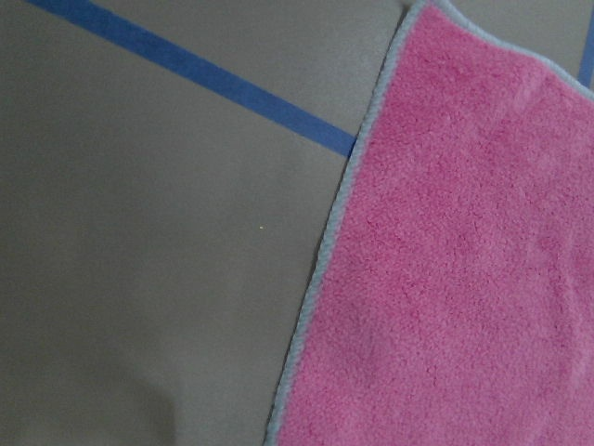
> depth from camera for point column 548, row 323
around 211 millimeters
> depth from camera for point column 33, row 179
around 143 millimeters
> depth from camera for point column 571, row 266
around 218 millimeters
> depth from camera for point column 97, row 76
around 151 millimeters
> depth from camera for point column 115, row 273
around 150 millimeters
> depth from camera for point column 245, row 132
around 168 millimeters
